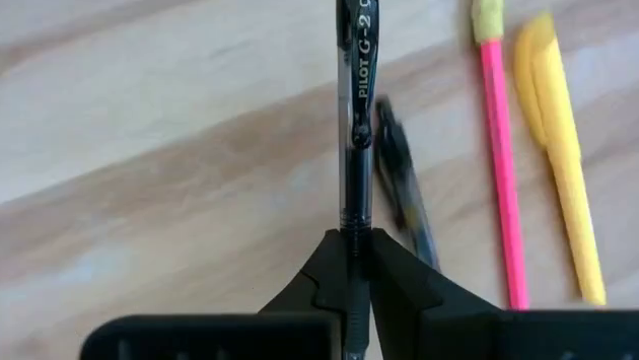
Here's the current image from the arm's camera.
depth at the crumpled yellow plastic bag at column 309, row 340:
no crumpled yellow plastic bag in view
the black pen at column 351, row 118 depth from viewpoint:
8.8 cm
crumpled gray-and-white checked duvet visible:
no
